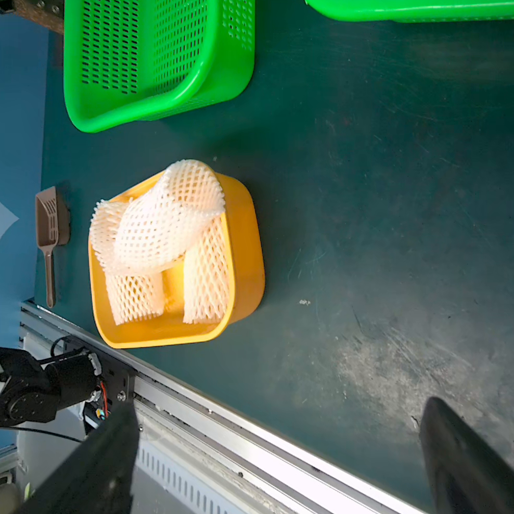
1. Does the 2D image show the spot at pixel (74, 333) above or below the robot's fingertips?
above
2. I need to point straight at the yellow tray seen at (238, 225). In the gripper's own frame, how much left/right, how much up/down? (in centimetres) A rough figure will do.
4 cm left and 6 cm down
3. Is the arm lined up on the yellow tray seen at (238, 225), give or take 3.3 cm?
no
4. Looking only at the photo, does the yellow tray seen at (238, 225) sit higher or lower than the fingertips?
higher
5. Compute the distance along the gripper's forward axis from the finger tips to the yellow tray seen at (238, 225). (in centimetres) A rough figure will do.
24 cm
